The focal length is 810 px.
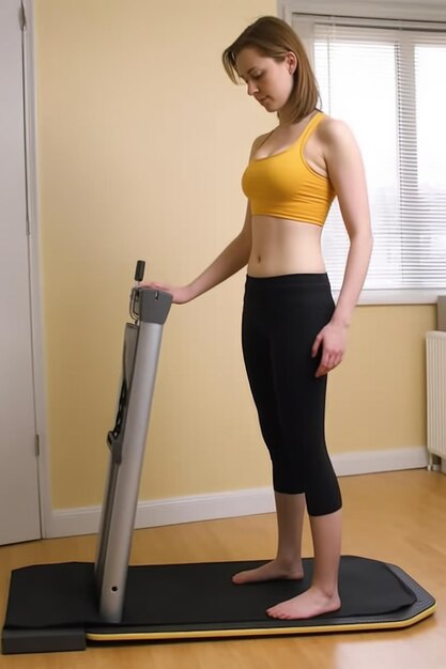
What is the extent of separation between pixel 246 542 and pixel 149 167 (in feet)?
4.44

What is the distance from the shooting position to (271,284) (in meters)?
2.04

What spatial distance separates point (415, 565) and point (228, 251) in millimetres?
1111

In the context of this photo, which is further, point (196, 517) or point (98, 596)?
point (196, 517)

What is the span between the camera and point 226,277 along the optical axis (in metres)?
2.34

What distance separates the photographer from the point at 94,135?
2.84 m

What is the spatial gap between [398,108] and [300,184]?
1.95 m

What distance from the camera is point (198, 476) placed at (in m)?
3.02

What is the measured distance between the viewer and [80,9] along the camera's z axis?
9.21 feet

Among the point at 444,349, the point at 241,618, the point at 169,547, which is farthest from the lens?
the point at 444,349

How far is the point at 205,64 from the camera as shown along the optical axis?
296 cm

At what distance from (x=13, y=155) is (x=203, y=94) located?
73 centimetres

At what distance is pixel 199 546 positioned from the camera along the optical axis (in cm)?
270

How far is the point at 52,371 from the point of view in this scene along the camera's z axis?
9.30 ft

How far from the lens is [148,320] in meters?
1.98

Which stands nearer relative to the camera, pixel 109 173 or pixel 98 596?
pixel 98 596

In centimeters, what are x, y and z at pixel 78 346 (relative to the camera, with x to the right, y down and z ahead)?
(-51, 4, 286)

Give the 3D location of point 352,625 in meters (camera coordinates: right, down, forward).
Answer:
(0.32, 0.72, 2.01)

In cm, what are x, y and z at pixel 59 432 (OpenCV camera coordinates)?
(-57, 34, 286)

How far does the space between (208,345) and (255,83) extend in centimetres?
121

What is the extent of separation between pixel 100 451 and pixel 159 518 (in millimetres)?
332

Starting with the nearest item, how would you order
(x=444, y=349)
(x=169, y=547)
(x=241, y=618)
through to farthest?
(x=241, y=618)
(x=169, y=547)
(x=444, y=349)

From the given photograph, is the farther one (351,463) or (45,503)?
(351,463)
